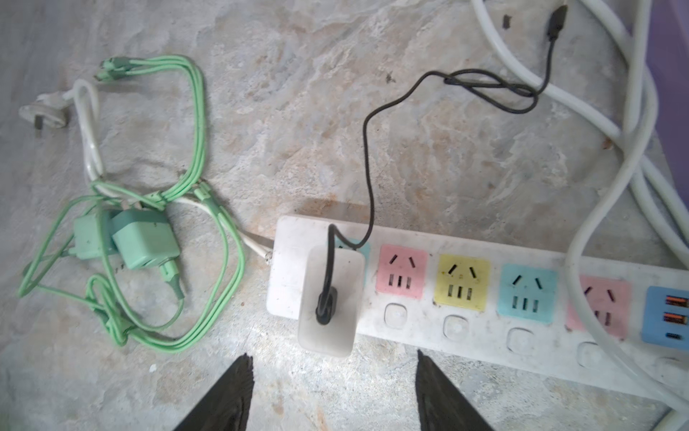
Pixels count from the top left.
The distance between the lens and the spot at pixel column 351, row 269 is 13.0 centimeters.
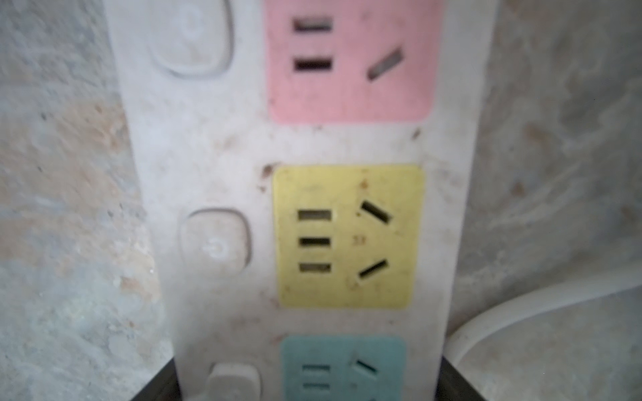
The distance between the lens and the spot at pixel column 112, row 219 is 8.8 centimeters.
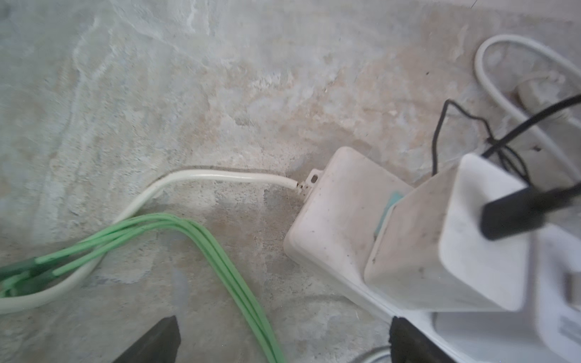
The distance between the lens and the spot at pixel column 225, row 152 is 18.3 centimeters.
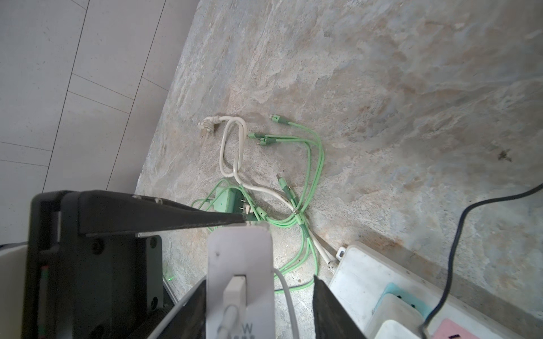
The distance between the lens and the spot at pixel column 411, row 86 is 21.0 centimeters.
